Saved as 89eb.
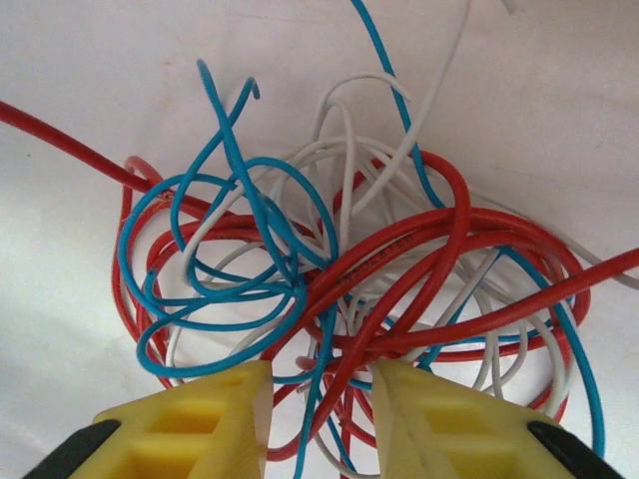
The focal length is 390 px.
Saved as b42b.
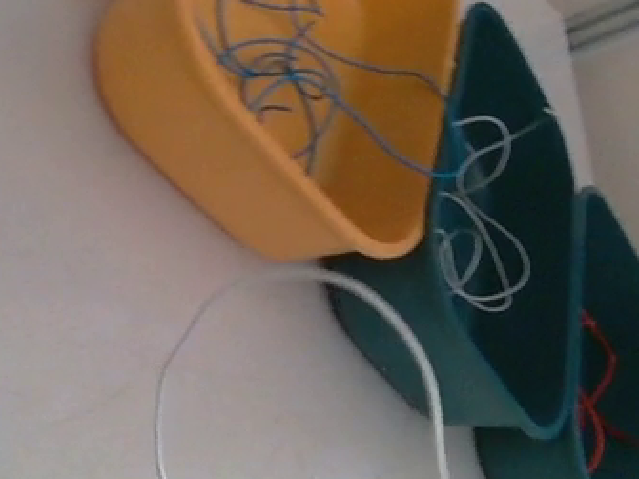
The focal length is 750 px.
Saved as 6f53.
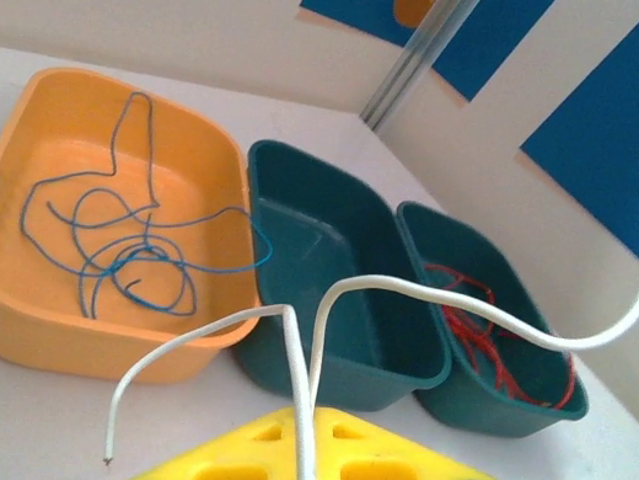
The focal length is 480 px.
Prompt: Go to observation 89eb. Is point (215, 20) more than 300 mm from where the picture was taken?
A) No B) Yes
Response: A)

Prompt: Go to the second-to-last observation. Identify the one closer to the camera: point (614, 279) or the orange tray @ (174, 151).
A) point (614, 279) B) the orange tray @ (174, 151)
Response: B)

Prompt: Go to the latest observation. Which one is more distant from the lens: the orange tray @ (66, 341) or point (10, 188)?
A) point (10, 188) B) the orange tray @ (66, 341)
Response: A)

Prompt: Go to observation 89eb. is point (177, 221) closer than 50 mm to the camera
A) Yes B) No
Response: B)

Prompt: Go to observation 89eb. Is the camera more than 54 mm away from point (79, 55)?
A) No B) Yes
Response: B)

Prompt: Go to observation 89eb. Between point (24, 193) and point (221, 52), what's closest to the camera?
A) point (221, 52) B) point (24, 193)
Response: A)

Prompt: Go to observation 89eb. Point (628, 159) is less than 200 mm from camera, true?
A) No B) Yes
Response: B)

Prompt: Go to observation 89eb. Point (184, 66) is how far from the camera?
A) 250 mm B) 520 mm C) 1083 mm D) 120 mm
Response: D)

